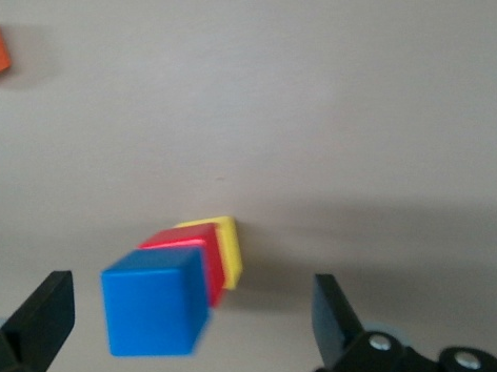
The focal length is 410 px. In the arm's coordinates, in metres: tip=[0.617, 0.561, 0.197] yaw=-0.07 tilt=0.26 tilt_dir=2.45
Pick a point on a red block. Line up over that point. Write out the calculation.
Red block: at (202, 234)
Going straight down, the gripper lands at: (258, 209)
Error right in the picture ≈ -0.029 m
Error up in the picture ≈ -0.005 m
Picture right, in the arm's axes = (cos(yaw), sin(yaw)) = (cos(-0.07), sin(-0.07)) = (0.998, -0.070)
Picture up, in the arm's axes = (-sin(yaw), cos(yaw)) = (0.070, 0.998)
Move = error right × picture right + error up × picture up = -0.029 × (0.998, -0.070) + (-0.005) × (0.070, 0.998) = (-0.029, -0.003) m
Target = tip + move = (0.617, 0.561) + (-0.029, -0.003) = (0.588, 0.558) m
Length of the move = √((-0.029)² + (-0.003)²) = 0.029 m
Already lined up (within 0.02 m)? 0.029 ≥ 0.02, so no
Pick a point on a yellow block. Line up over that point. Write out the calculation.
Yellow block: at (225, 229)
Going straight down, the gripper lands at: (258, 209)
Error right in the picture ≈ -0.027 m
Error up in the picture ≈ -0.015 m
Picture right, in the arm's axes = (cos(yaw), sin(yaw)) = (cos(-0.07), sin(-0.07)) = (0.998, -0.070)
Picture up, in the arm's axes = (-sin(yaw), cos(yaw)) = (0.070, 0.998)
Move = error right × picture right + error up × picture up = -0.027 × (0.998, -0.070) + (-0.015) × (0.070, 0.998) = (-0.028, -0.013) m
Target = tip + move = (0.617, 0.561) + (-0.028, -0.013) = (0.589, 0.548) m
Length of the move = √((-0.028)² + (-0.013)²) = 0.031 m
Already lined up (within 0.02 m)? 0.031 ≥ 0.02, so no
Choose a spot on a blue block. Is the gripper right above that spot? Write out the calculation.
Blue block: at (155, 297)
Going straight down, the gripper lands at: (258, 209)
Error right in the picture ≈ -0.039 m
Error up in the picture ≈ -0.027 m
Picture right, in the arm's axes = (cos(yaw), sin(yaw)) = (cos(-0.07), sin(-0.07)) = (0.998, -0.070)
Picture up, in the arm's axes = (-sin(yaw), cos(yaw)) = (0.070, 0.998)
Move = error right × picture right + error up × picture up = -0.039 × (0.998, -0.070) + (-0.027) × (0.070, 0.998) = (-0.041, -0.024) m
Target = tip + move = (0.617, 0.561) + (-0.041, -0.024) = (0.576, 0.537) m
Length of the move = √((-0.041)² + (-0.024)²) = 0.048 m
Lined up (within 0.02 m)? 0.048 ≥ 0.02, so no
